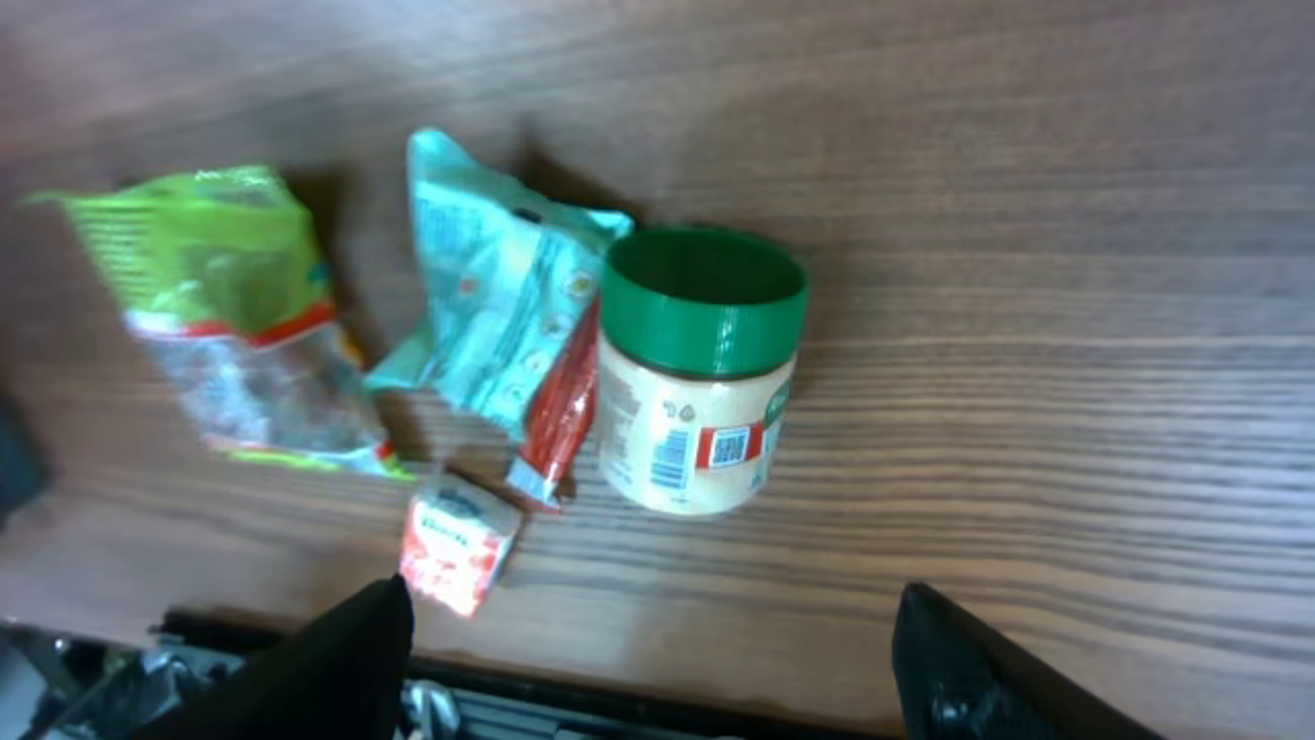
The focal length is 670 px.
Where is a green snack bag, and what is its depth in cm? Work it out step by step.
Location: (198, 243)
Endpoints: (155, 180), (354, 469)
Apparent size = sqrt((354 - 155)**2 + (469 - 180)**2) = 351 px
True size ~ 15.4 cm
Depth = focal length * true size / apparent size = 670 * 15.4 / 351 = 29.4 cm
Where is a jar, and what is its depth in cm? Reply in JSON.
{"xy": [705, 288], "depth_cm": 19.5}
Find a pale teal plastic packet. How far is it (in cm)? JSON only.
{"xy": [508, 245], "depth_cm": 22.7}
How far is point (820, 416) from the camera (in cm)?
26.7
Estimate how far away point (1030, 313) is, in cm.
22.3
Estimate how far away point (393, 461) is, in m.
0.337
